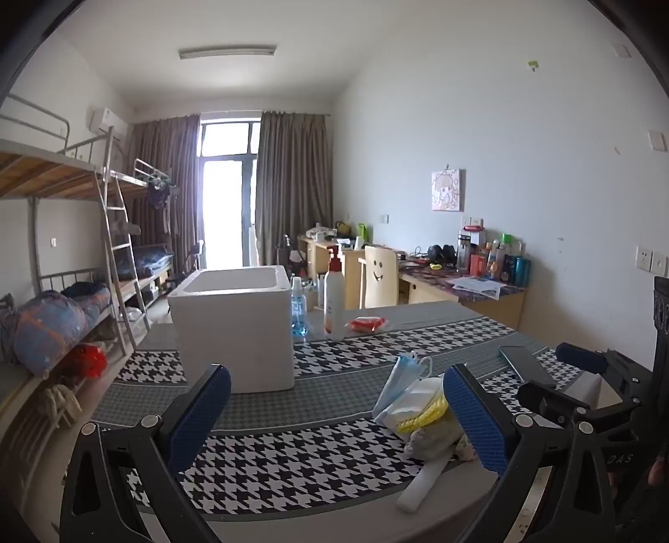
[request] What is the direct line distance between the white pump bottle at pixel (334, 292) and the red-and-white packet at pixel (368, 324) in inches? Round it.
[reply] roughly 5 in
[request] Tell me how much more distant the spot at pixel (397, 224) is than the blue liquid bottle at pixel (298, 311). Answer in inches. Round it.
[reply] 67 in more distance.
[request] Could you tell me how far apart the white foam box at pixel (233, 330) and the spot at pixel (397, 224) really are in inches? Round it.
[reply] Close to 85 in.
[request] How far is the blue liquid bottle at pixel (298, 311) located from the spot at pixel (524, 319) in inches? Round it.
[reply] Estimated: 48 in.
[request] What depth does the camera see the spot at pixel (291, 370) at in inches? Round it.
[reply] Looks like 14 in.
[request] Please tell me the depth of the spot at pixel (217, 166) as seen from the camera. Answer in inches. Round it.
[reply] The camera is 129 in from the spot at pixel (217, 166).
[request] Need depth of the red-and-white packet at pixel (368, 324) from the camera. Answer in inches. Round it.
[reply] About 22 in.
